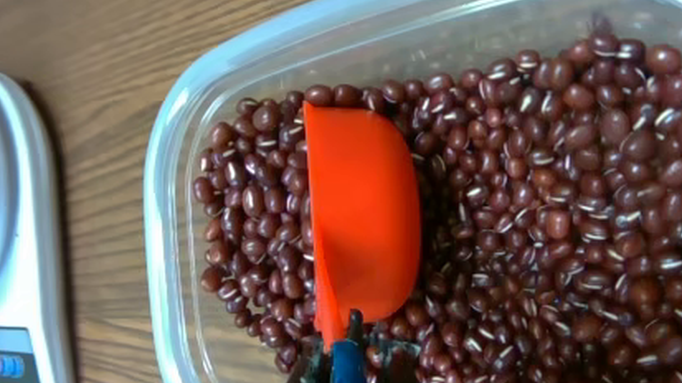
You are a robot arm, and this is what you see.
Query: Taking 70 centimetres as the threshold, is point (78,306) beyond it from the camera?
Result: No.
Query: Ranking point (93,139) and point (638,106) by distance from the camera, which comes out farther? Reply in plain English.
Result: Out of point (93,139) and point (638,106), the one further from the camera is point (93,139).
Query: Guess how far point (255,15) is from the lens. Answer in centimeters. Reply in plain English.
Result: Point (255,15) is at a depth of 23.6 centimetres.
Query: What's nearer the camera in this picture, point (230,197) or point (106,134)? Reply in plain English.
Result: Comparing how far point (230,197) and point (106,134) are from the camera, the nearer is point (230,197).
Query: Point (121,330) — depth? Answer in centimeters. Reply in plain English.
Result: From where the picture was taken, point (121,330) is about 29.7 centimetres away.
